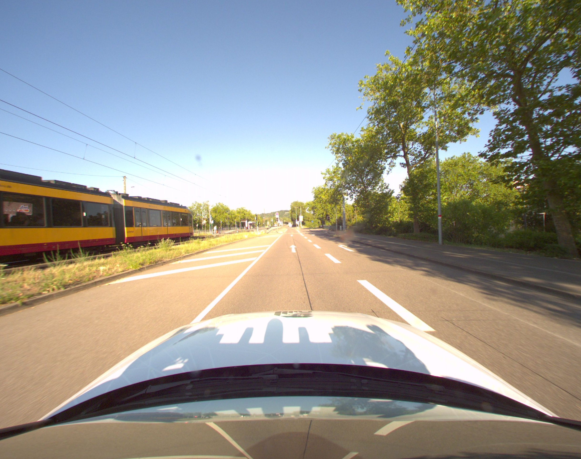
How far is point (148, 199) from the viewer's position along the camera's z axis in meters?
18.7

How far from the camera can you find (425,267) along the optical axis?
7895 mm

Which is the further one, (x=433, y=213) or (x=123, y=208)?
(x=433, y=213)

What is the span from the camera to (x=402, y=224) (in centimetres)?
2091

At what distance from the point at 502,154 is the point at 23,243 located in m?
19.5

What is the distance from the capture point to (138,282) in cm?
635

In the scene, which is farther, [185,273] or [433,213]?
[433,213]

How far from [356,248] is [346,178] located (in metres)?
14.5

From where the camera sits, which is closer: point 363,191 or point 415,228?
point 415,228

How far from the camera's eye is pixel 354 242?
62.5ft

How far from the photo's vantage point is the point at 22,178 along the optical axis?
9.74 m

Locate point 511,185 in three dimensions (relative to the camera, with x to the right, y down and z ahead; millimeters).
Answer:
(9298, -1848, 9690)

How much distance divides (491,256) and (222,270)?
32.5ft

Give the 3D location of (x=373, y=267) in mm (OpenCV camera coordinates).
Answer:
(2853, 1296, 8001)

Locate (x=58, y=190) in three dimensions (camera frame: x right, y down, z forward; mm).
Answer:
(-11071, -1843, 10937)

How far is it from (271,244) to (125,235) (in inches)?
390

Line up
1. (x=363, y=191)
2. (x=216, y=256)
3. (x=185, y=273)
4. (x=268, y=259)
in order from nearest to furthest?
(x=185, y=273) < (x=268, y=259) < (x=216, y=256) < (x=363, y=191)

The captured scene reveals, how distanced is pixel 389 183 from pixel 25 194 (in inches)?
1167

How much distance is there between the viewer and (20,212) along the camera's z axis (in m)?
9.27

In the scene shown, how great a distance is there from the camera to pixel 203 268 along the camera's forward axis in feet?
27.2

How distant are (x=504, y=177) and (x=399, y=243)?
6793 mm

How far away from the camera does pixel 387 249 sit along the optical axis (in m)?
13.3

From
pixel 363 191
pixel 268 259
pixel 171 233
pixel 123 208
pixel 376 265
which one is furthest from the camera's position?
pixel 363 191
